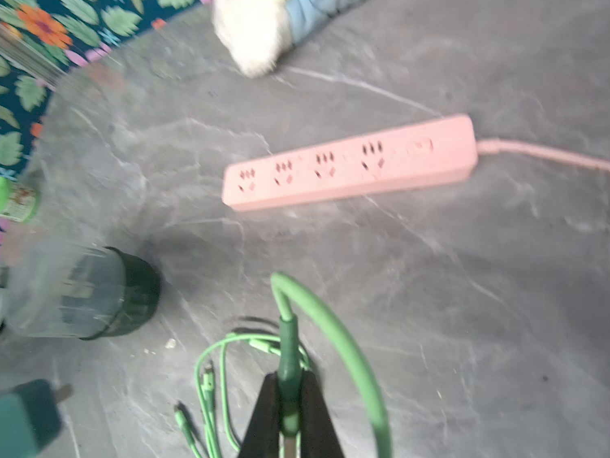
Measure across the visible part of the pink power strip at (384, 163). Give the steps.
Actual size ≈ 21.7 cm
Edges: (222, 197), (475, 144)
Apparent size = sqrt((475 - 222)^2 + (197 - 144)^2) = 258 px
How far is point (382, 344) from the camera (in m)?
0.21
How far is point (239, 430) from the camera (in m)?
0.24
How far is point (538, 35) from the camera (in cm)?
22.0
